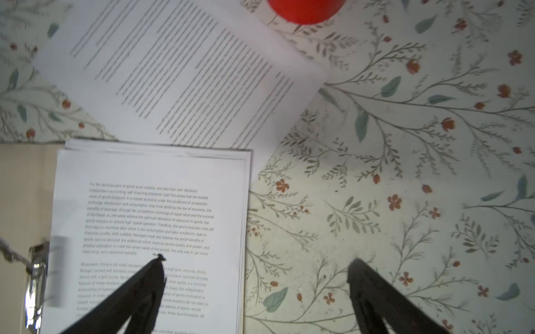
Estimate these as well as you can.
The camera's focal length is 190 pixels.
Poking the page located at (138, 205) so it moves toward the image's vertical centre line: left or right side?
Answer:
left
Where would you grab the page, its right or left side, to pull it in toward the middle of the image?
Answer:
right
